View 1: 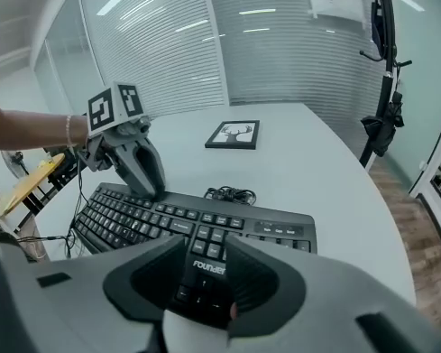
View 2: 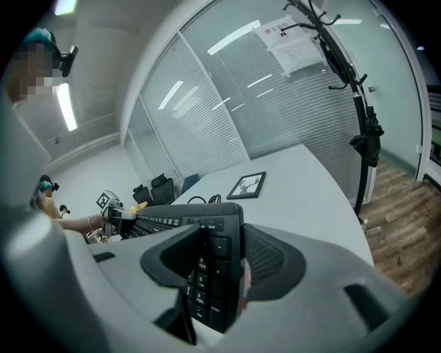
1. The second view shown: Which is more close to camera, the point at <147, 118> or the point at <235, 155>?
point at <235, 155>
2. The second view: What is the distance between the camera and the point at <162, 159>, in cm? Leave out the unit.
159.2
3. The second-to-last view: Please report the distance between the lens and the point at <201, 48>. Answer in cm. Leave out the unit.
58.8
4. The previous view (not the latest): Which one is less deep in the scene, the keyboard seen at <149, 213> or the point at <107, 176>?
keyboard seen at <149, 213>
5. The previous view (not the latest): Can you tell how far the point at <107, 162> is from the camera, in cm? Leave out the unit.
18.7
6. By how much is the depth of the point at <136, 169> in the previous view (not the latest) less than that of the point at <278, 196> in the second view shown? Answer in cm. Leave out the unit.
13.8
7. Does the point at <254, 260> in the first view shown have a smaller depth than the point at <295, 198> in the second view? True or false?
True.
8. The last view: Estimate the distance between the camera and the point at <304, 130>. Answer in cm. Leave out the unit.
59.2
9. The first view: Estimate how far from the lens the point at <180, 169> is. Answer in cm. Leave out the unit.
34.4
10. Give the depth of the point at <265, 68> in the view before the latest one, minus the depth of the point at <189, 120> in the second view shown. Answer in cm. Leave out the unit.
-38.2
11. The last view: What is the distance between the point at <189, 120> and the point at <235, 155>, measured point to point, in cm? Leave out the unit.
60.3
